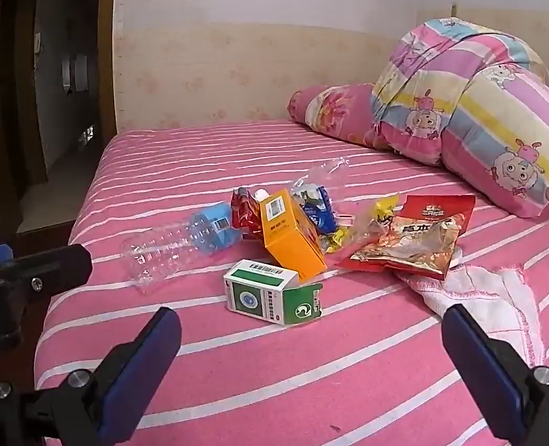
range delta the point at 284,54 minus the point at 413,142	36.8 inches
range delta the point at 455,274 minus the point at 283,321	2.1 inches
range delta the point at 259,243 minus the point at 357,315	5.8 inches
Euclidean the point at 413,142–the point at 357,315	23.0 inches
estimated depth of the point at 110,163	35.1 inches
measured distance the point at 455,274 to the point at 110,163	37.1 inches
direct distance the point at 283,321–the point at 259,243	7.0 inches
